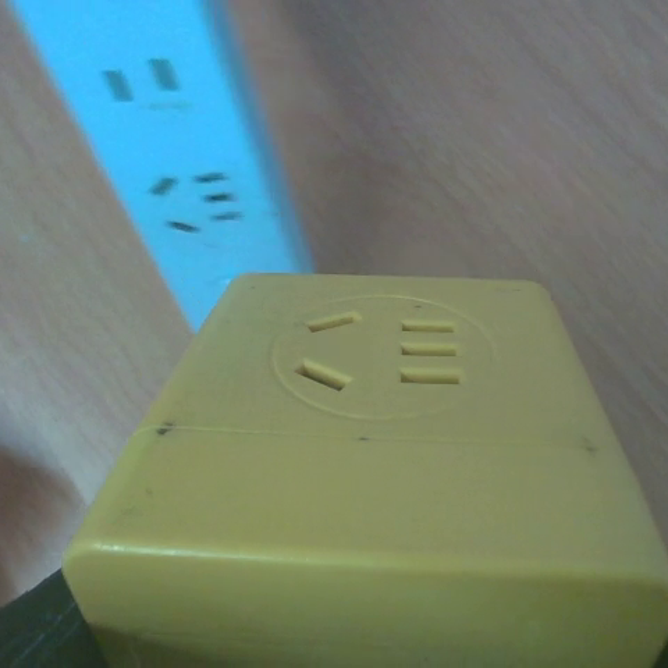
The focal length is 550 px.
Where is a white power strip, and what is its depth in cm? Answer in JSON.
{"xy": [148, 73], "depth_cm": 13.4}
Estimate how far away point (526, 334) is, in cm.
8.2
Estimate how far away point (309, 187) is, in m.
0.260
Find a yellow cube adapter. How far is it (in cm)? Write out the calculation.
Pixel: (375, 473)
Opposite edges: (113, 471), (631, 471)
Span in pixels = 631 − 113 = 518 px
Actual span ≈ 5.5 cm
Depth = focal length × actual span ÷ span in pixels = 550 × 5.5 ÷ 518 = 5.8 cm
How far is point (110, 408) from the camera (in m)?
0.233
